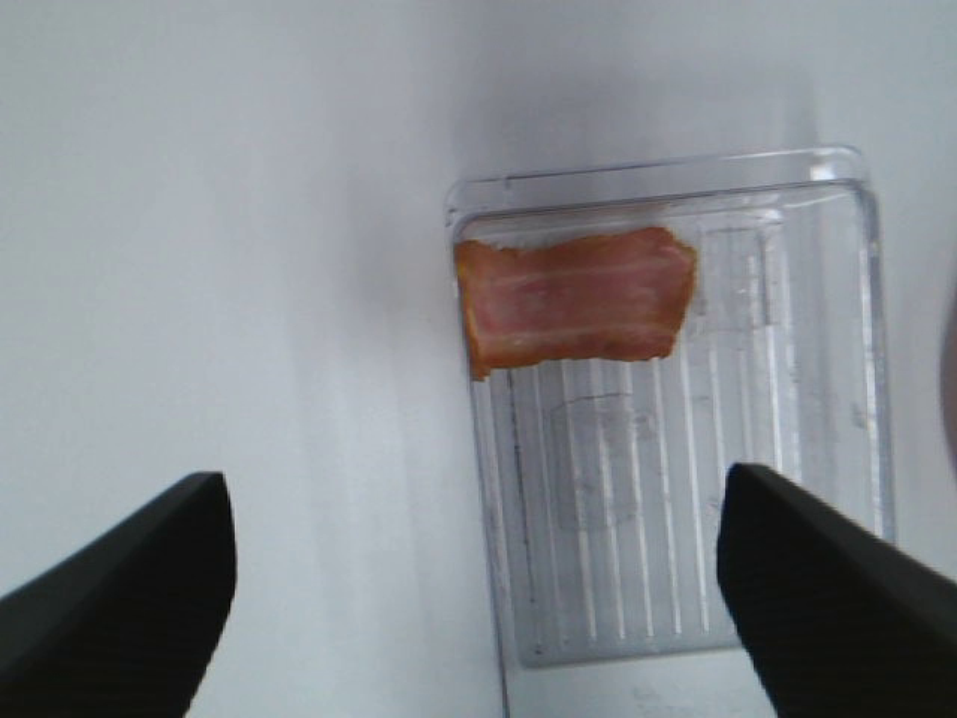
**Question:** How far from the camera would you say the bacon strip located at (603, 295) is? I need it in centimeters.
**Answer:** Roughly 27.3 cm from the viewpoint.

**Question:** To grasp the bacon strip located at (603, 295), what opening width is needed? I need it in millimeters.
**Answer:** It's about 43 mm across.

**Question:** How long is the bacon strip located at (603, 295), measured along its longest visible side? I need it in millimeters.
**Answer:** 86 mm end to end.

